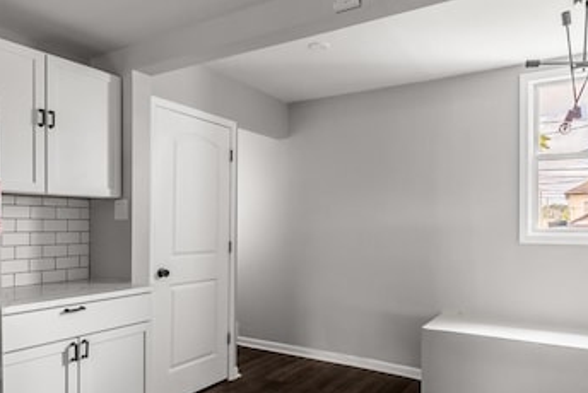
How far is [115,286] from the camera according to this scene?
8.88 feet

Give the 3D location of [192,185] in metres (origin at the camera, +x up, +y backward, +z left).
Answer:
(0.07, -3.42, 0.75)

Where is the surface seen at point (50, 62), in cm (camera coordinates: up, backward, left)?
(70, -253, 129)

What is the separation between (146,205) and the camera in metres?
2.96

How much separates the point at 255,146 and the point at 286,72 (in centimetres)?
119

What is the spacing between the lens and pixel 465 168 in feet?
11.7

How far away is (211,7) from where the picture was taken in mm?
2436

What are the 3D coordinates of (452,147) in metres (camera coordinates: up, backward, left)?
(0.37, -3.62, -1.24)

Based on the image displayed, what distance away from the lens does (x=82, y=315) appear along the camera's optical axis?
2323 mm

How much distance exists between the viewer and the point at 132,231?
2.85 metres

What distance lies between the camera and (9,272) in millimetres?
2579

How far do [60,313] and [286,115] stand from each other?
9.22ft

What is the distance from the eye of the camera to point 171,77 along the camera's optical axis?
331 centimetres

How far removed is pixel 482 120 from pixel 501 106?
0.16 m

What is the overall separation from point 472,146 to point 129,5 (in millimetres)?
2533

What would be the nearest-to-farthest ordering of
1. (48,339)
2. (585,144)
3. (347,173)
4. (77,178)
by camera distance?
(48,339) < (77,178) < (585,144) < (347,173)

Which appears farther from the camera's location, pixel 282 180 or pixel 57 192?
pixel 282 180

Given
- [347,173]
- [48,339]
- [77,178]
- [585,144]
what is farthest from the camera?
[347,173]

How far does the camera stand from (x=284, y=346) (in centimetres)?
441

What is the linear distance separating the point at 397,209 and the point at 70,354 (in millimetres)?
2623

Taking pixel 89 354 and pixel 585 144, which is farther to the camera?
pixel 585 144

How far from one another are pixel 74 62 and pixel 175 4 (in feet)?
2.69

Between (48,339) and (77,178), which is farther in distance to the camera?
(77,178)
